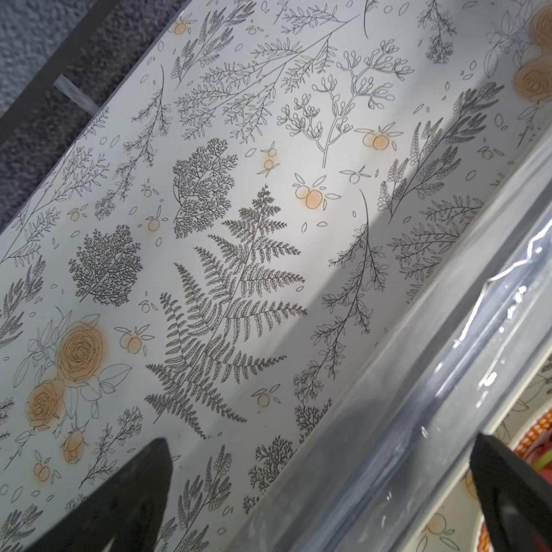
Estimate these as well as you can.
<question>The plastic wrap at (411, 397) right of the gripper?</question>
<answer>yes</answer>
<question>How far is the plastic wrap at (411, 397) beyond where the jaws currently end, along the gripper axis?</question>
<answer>about 2 cm</answer>
